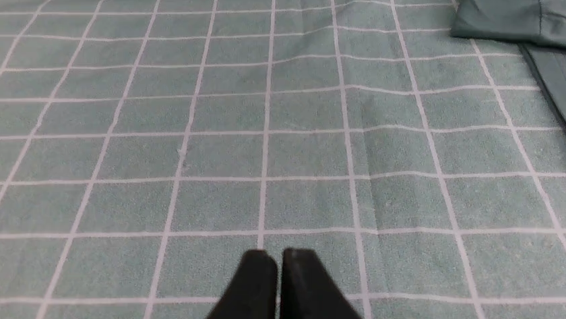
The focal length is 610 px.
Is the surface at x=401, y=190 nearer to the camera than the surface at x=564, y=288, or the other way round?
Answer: The surface at x=564, y=288.
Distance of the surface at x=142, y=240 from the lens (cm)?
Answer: ~30.1 centimeters.
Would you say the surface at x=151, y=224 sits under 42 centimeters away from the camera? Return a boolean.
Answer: True
